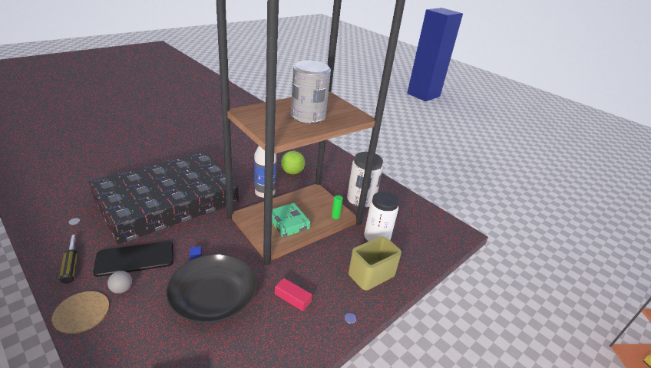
What's the length of the vector from the jar @ (358, 178) to the ball @ (120, 282)?
58.8 centimetres

How far are the coaster @ (80, 312) and the box @ (289, 220) from each other?
45.2 centimetres

Given the ball @ (120, 282) and the jar @ (358, 178), return the one closer to the camera.
the ball

Please report the distance between the lens and the coaster @ (80, 312).
73.9 centimetres

Relative to the camera, is point (560, 236) farther off than the box @ (289, 220)? Write 1 for yes and 0 for no.
1

Point (194, 155) is how far from the camera?
112.4 centimetres

Which of point (155, 168) or point (557, 226) is the shorter distance from the camera?
point (155, 168)

Could you figure out which of point (646, 278) and point (35, 208) is farther away?
point (646, 278)

